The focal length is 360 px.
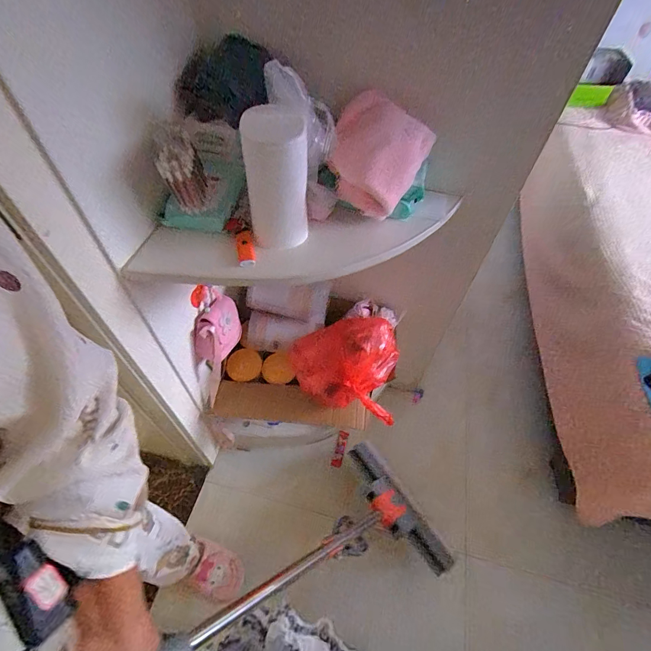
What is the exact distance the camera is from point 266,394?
38.53 inches

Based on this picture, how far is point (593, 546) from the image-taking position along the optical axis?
100.0cm

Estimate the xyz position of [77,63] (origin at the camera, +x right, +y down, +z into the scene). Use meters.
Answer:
(-0.358, -0.379, 0.513)

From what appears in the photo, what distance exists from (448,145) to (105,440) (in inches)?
24.63

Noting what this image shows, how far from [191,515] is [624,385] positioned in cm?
129.2

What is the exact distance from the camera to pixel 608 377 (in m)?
1.019

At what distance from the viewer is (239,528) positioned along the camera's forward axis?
3.495 ft

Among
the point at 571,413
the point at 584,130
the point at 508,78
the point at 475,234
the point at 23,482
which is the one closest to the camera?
the point at 23,482

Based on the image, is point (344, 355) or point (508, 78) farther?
point (344, 355)

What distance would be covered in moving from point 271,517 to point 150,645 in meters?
0.812

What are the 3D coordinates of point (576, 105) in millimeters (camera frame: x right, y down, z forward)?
(1081, -949, 1530)

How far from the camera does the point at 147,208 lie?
1.913 feet

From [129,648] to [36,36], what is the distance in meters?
0.744

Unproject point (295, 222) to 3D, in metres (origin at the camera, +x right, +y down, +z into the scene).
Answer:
(-0.049, -0.168, 0.577)

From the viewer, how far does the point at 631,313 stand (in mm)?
1015

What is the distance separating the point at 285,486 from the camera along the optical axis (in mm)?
1150

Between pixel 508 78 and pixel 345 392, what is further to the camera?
pixel 345 392

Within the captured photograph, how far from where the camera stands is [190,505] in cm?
109.9

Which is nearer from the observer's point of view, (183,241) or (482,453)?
(183,241)

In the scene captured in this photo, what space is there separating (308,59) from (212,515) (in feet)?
3.816

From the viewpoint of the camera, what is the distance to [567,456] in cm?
97.2

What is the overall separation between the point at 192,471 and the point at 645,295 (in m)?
1.484

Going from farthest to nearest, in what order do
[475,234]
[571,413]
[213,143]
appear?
1. [571,413]
2. [475,234]
3. [213,143]
